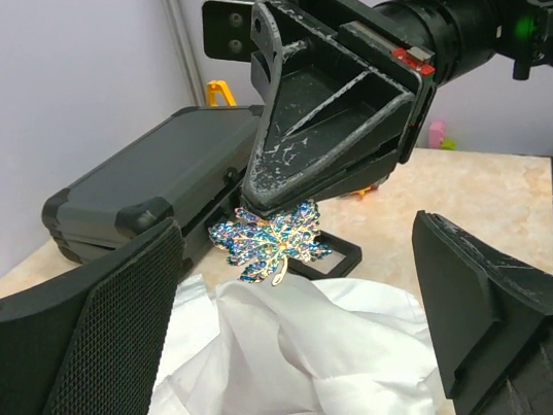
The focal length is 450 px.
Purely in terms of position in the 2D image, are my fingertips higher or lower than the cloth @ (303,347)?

higher

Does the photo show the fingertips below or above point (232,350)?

above

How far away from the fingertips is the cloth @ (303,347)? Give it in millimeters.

147

